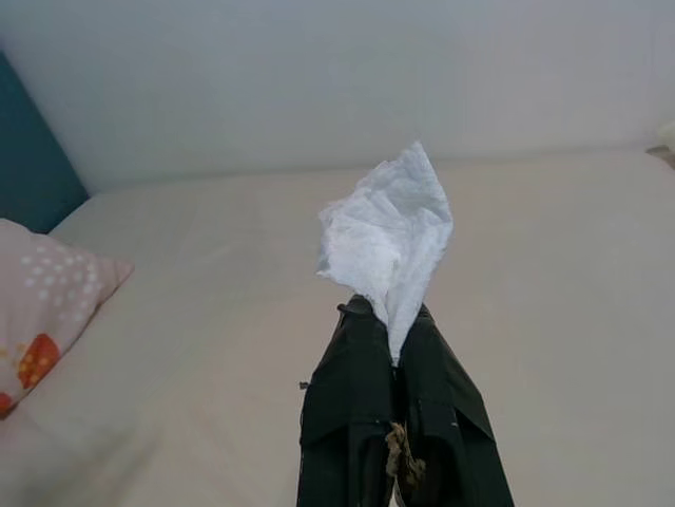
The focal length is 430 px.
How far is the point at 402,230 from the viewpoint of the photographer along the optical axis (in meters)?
0.106

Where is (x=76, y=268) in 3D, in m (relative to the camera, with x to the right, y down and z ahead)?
(-0.419, 0.034, 0.684)

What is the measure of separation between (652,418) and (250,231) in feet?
2.080

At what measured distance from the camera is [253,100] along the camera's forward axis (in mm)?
879

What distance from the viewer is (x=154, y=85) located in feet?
2.909

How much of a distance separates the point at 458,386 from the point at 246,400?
0.479 m

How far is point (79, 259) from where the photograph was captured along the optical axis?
69.9 cm

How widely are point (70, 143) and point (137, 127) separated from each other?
185 millimetres

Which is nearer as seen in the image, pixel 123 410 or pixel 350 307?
pixel 350 307

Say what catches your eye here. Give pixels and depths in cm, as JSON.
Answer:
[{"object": "crumpled white tissue", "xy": [388, 227], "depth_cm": 10.8}]

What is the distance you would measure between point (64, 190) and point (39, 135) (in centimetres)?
12.6

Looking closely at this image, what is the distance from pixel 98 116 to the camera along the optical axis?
0.943 m

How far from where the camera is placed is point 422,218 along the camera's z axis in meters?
0.105

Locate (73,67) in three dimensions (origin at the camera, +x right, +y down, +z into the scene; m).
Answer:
(-0.549, -0.373, 0.886)

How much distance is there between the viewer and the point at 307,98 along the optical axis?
0.862 m

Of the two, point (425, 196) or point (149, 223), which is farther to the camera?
point (149, 223)

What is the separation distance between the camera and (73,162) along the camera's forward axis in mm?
1018

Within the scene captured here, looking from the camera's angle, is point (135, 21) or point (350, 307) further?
point (135, 21)
